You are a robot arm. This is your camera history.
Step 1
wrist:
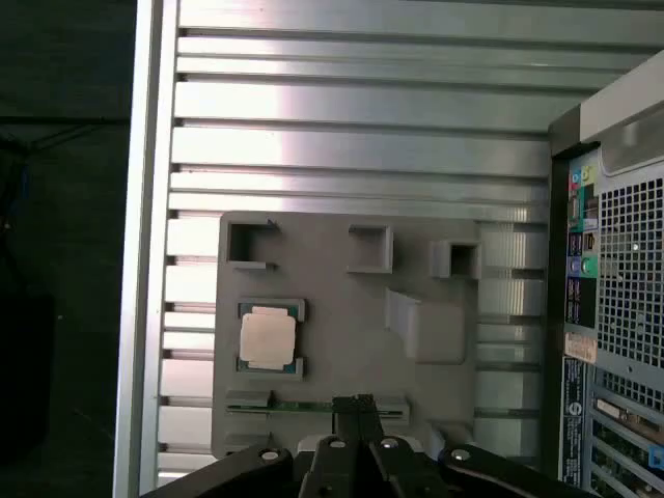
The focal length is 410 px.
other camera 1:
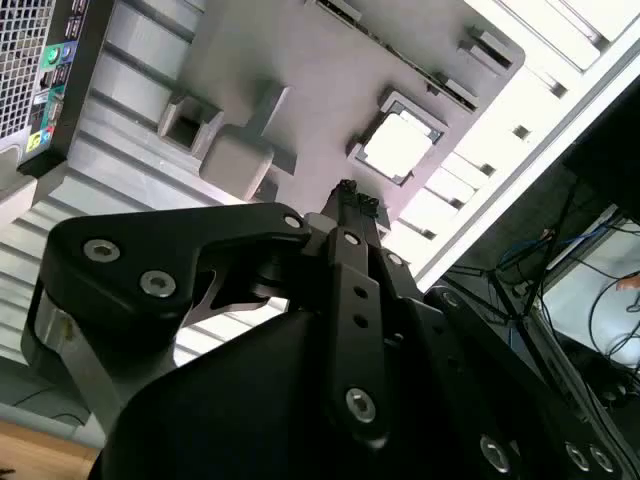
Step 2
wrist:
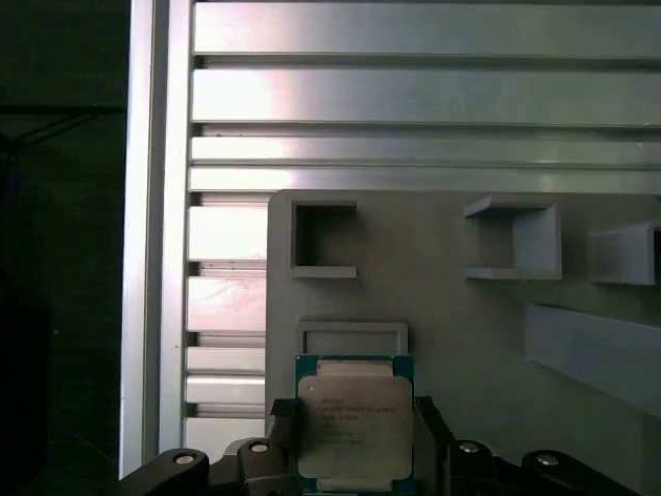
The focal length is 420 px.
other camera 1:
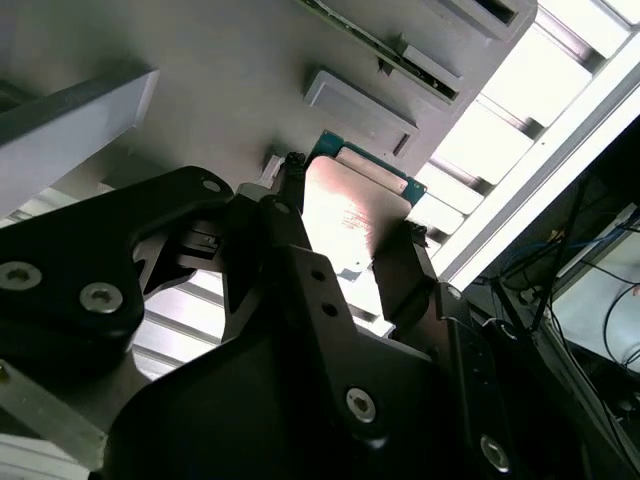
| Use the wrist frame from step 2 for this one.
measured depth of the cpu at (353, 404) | 15 cm. |
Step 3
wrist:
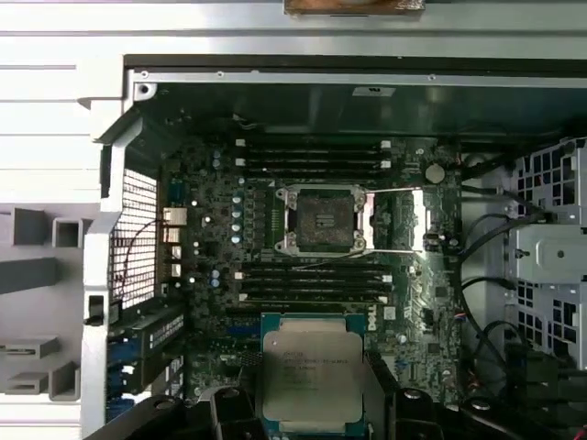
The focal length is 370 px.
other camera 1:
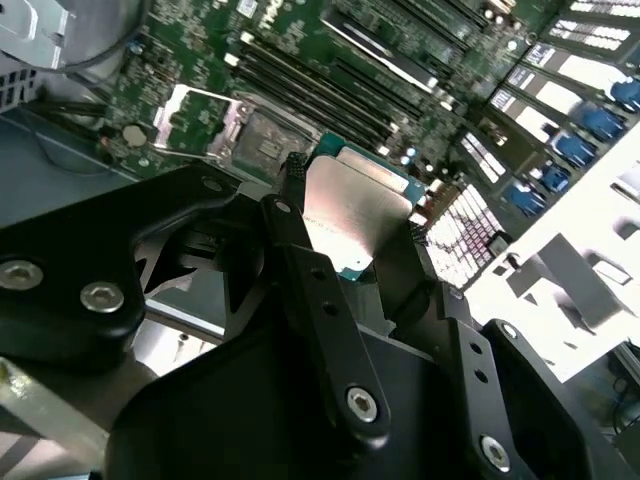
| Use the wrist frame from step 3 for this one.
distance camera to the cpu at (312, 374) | 15 cm. |
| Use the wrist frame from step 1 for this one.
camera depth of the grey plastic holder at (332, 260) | 34 cm. |
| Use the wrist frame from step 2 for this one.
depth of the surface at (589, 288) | 23 cm. |
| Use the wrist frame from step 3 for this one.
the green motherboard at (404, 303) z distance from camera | 38 cm. |
